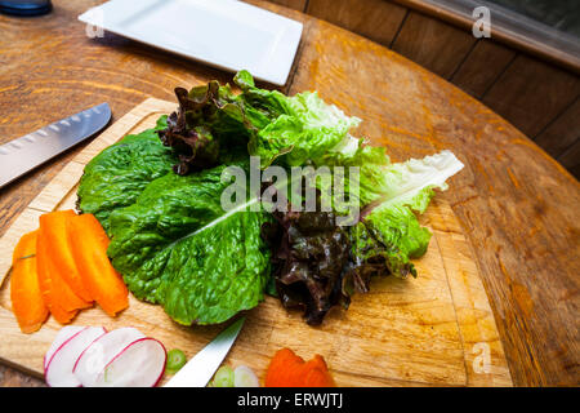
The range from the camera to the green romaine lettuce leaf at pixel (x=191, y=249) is 27.3 cm.
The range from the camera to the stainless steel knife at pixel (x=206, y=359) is 24.9 cm.
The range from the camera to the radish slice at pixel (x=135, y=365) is 23.4 cm.
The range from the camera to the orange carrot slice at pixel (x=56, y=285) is 25.1 cm.
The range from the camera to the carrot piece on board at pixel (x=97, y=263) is 25.9 cm.
